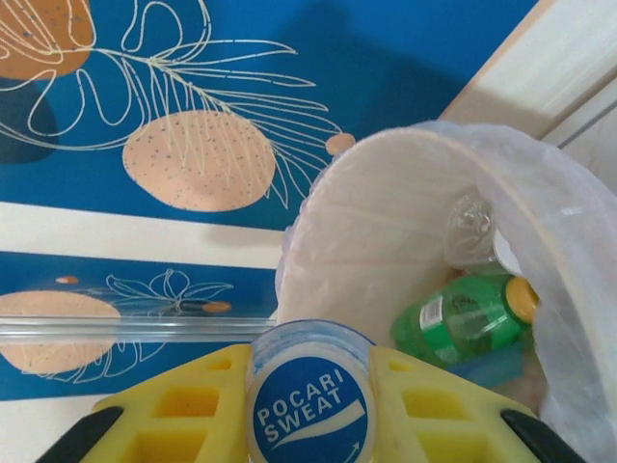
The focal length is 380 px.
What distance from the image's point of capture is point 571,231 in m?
0.105

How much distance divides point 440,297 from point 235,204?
307mm

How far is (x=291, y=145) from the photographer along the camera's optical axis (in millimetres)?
419

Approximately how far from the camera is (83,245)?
53.7 centimetres

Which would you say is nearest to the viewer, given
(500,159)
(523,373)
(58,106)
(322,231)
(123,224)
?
(500,159)

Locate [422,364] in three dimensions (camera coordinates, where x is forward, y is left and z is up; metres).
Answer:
(0.081, -0.025, -0.028)

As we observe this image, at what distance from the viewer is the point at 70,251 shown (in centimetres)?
54.5

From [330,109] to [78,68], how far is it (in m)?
0.225

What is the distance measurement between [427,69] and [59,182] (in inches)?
16.19

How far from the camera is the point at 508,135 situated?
0.134m

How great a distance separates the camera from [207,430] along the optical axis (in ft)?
0.190

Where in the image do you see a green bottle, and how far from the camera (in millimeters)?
(463, 313), 254 millimeters

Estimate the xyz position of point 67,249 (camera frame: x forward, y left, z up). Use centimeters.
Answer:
(54.1, 34.5, -2.6)

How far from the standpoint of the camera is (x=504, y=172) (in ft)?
0.406

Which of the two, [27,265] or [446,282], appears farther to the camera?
[27,265]

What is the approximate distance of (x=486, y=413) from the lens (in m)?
0.062

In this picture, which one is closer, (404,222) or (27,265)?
(404,222)

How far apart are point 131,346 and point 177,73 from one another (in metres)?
0.643
